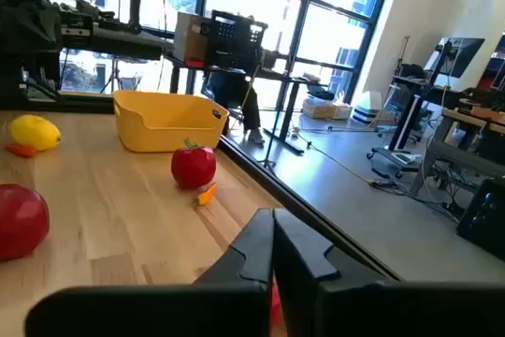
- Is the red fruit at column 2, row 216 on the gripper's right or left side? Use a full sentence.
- The side of the gripper that the red fruit at column 2, row 216 is on is the left.
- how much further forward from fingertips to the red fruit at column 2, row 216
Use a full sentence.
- In the gripper's forward direction, the gap from the tips to the red fruit at column 2, row 216 measures 4.9 in.
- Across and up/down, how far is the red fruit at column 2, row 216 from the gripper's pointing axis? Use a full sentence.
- The alignment correction needed for the red fruit at column 2, row 216 in the gripper's frame is 8.5 in left and 2.7 in down.
